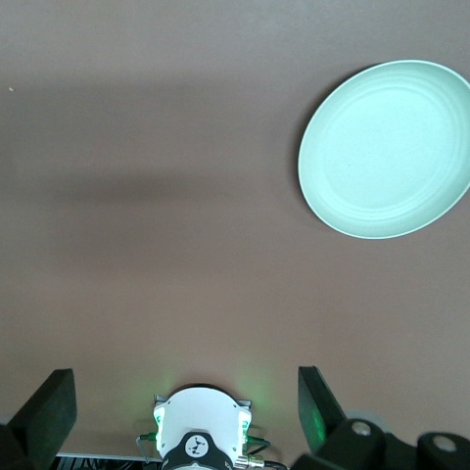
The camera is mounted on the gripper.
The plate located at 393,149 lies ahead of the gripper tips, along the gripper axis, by 0.33 meters.
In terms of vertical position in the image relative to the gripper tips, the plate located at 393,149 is further up.
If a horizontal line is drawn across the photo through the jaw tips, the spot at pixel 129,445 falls below it.
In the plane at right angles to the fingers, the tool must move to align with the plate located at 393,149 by 0.24 meters right and 0.13 meters up.
